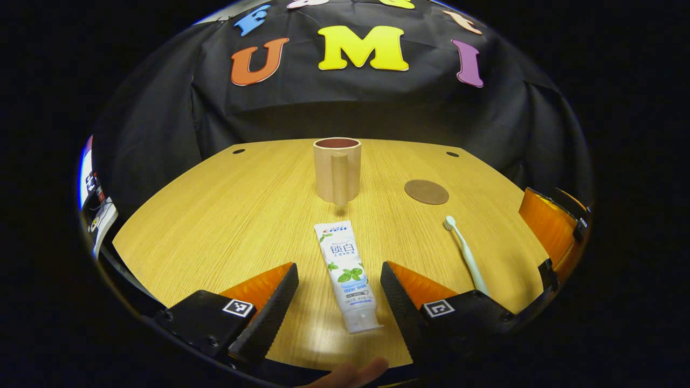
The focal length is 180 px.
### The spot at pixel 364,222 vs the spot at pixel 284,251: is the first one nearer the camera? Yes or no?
no

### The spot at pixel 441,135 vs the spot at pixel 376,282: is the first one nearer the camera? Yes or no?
no

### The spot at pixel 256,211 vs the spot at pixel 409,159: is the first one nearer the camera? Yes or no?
yes

